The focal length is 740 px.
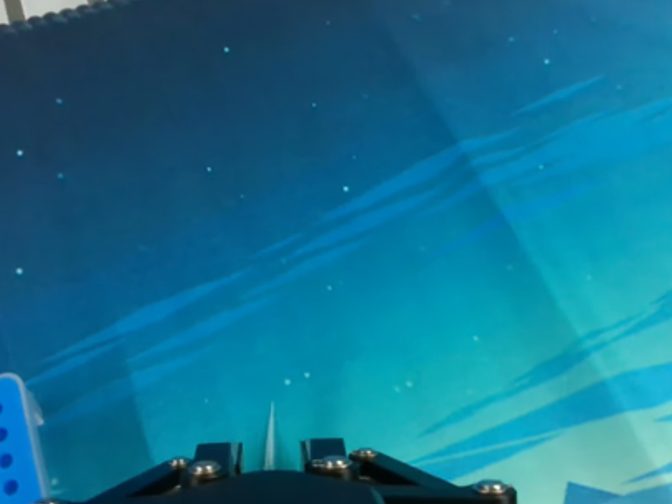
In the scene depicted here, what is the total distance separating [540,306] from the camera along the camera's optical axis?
12.99 inches

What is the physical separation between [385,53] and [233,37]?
0.077m

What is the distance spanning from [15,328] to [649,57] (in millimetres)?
336

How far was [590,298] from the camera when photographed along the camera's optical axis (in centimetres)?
33.5

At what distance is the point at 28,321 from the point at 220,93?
0.458 feet

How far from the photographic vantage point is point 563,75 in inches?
15.25

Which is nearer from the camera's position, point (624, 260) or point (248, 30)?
point (624, 260)

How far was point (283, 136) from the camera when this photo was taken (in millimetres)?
351

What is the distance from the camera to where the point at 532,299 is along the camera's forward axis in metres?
0.331

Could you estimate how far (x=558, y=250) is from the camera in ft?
1.126

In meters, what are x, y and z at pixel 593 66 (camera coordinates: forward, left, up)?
(0.392, -0.130, 0.094)

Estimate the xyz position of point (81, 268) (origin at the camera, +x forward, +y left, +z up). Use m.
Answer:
(0.310, 0.108, -0.007)

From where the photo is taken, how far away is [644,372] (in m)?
0.323

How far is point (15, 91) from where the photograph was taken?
343 millimetres

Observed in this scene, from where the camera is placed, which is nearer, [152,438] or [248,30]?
[152,438]

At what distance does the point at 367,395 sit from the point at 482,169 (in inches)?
4.88

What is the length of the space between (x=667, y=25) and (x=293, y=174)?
22.2cm

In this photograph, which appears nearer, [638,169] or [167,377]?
[167,377]

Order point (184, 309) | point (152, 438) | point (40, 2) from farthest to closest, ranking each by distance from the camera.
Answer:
1. point (40, 2)
2. point (184, 309)
3. point (152, 438)

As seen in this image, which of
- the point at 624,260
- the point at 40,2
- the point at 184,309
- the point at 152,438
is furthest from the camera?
the point at 40,2

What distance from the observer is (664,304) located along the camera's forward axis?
0.338m

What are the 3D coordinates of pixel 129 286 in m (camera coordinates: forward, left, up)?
(0.309, 0.087, -0.015)

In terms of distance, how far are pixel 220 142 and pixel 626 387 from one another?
0.205 m
